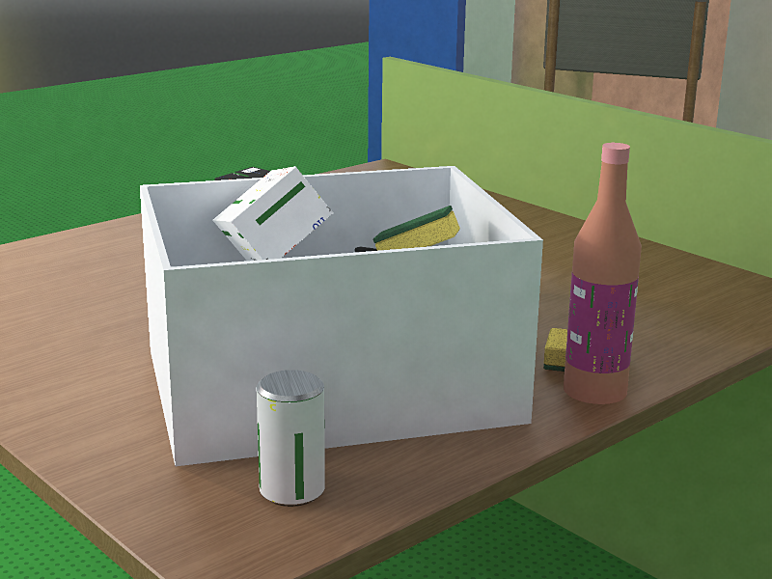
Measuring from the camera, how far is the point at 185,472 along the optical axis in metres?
1.238

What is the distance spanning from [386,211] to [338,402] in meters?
0.340

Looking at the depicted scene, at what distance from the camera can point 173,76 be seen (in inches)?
241.96

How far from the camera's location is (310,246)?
4.973 ft

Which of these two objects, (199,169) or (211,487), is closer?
(211,487)

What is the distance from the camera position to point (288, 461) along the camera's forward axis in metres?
1.156

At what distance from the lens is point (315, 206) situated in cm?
132.2

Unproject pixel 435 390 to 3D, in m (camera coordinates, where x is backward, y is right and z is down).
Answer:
(-1.300, 0.054, 0.110)

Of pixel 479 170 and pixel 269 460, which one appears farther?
pixel 479 170

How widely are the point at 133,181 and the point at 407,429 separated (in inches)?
127.87

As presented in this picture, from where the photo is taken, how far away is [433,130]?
2.271 metres

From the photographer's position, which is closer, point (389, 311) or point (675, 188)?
point (389, 311)

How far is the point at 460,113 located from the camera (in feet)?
7.235

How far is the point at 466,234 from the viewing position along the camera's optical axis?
4.885 ft

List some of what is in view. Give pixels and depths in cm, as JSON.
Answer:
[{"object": "sponge", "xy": [420, 231], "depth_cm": 136.7}, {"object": "box", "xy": [273, 215], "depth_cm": 131.0}]

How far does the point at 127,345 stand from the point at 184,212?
0.202 metres

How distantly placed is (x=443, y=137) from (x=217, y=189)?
87.4cm

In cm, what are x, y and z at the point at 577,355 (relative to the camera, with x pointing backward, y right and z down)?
(-138.7, 22.3, 7.7)
